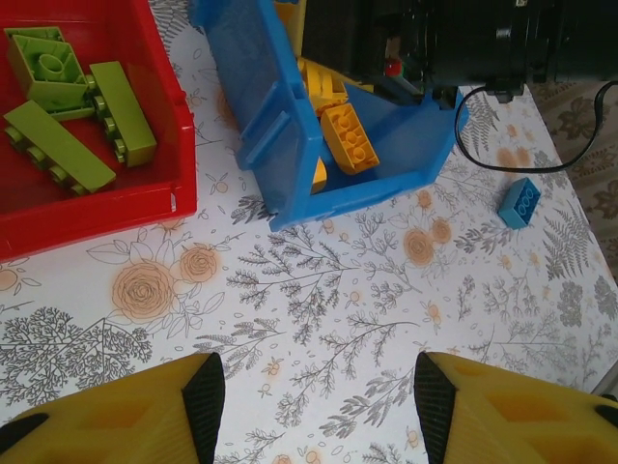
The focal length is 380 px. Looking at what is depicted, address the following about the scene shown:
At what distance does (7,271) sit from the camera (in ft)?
0.74

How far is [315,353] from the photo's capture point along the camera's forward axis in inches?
12.04

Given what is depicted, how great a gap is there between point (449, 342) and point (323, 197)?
0.21 metres

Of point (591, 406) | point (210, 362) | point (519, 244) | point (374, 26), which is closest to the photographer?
point (591, 406)

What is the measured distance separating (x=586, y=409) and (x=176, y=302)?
0.819 feet

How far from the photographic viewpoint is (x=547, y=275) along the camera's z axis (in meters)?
0.48

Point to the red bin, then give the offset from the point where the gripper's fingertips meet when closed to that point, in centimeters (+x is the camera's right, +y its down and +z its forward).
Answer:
(116, 208), offset (-12.1, -4.9, 13.3)

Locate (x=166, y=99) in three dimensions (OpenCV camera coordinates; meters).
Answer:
(-0.086, -0.079, 0.221)

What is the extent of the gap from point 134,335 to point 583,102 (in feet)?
2.25

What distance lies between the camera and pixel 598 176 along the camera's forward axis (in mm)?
588

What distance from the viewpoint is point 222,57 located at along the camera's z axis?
1.013ft

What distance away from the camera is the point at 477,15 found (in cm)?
17.5

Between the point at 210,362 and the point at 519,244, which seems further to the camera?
the point at 519,244

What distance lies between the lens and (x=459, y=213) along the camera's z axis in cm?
42.9

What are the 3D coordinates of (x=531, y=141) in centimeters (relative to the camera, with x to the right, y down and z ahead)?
(31.8, -13.2, 54.0)

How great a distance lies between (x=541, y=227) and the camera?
1.635ft

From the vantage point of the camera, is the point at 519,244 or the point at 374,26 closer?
the point at 374,26

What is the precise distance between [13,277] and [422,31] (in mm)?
271
